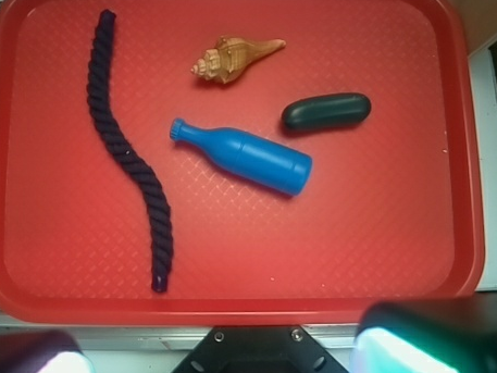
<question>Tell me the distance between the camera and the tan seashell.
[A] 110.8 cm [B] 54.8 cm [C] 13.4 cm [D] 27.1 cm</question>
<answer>D</answer>
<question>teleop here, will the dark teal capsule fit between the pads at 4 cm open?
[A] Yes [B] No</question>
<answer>A</answer>
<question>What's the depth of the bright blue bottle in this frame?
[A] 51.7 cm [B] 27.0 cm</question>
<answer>B</answer>
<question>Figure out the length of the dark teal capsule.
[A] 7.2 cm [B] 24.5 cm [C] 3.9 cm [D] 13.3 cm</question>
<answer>A</answer>
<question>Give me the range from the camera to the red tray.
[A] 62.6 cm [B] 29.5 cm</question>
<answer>B</answer>
